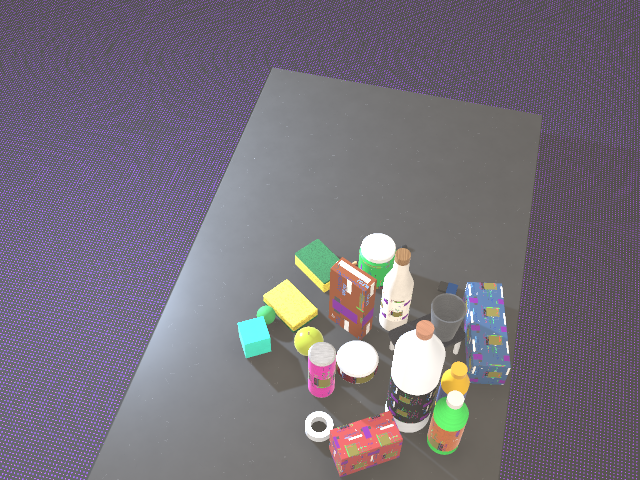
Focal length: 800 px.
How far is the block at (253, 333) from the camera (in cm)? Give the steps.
Real span ≈ 7.2 cm
Opposite edges: (250, 320), (259, 354)
Span in the image = √((259 − 250)² + (354 − 320)²) = 35 px
Depth = focal length × real span ÷ span in the image = 800 × 7.2 ÷ 35 = 164.6 cm
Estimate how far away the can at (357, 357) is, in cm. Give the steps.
Real span ≈ 8.8 cm
Opposite edges: (357, 340), (357, 383)
Span in the image = 383 − 340 = 43 px
Depth = focal length × real span ÷ span in the image = 800 × 8.8 ÷ 43 = 163.7 cm
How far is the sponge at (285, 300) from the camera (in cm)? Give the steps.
Real span ≈ 10.9 cm
Opposite edges: (273, 288), (307, 323)
Span in the image = √((307 − 273)² + (323 − 288)²) = 49 px
Depth = focal length × real span ÷ span in the image = 800 × 10.9 ÷ 49 = 178.0 cm
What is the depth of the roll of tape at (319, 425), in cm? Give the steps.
Real span ≈ 5.8 cm
Opposite edges: (319, 411), (319, 441)
Span in the image = 441 − 411 = 30 px
Depth = focal length × real span ÷ span in the image = 800 × 5.8 ÷ 30 = 154.7 cm
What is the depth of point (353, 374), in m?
1.581
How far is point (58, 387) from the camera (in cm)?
228.5
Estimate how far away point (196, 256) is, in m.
1.801
